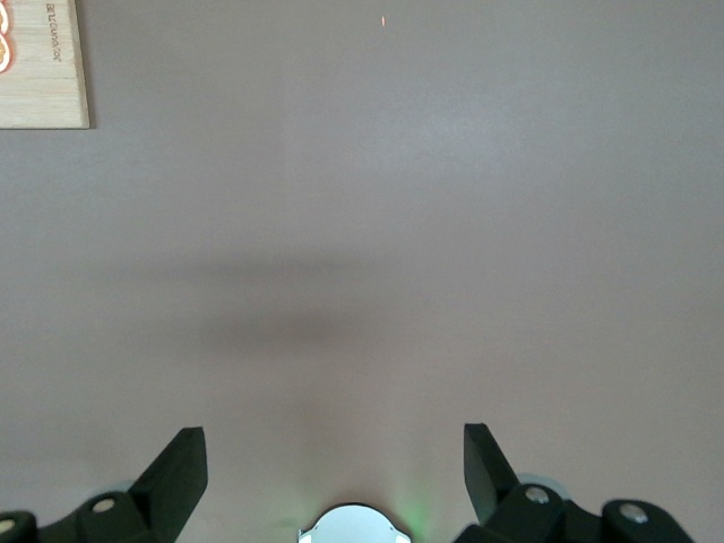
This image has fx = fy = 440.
The distance from the camera to the surface at 460,520 comes out to 73.4 cm.
The segment joining the surface at 541,320 and the surface at 460,520 has a length of 37.0 cm.
The surface at 201,222 is at a depth of 65.3 cm.
As the crow flies, the surface at 433,154 to the surface at 3,408 is 81.5 cm.
The depth of the surface at 315,343 is 68.2 cm.
The surface at 433,154 and the surface at 3,408 differ in depth, and the closer of them is the surface at 433,154.
